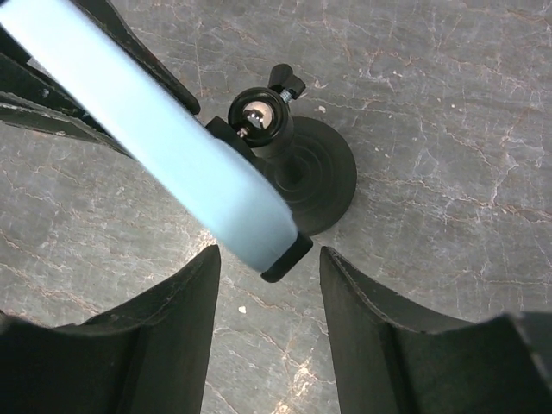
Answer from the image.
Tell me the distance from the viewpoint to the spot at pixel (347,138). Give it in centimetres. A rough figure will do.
Estimated at 32 centimetres.
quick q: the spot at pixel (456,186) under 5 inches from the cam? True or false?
False
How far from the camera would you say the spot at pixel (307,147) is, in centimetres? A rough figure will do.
The spot at pixel (307,147) sits about 30 centimetres away.
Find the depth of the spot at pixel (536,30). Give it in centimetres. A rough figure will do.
I'd say 30 centimetres.
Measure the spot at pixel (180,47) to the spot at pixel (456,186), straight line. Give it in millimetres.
~305 millimetres
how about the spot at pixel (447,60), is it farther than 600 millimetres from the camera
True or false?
False
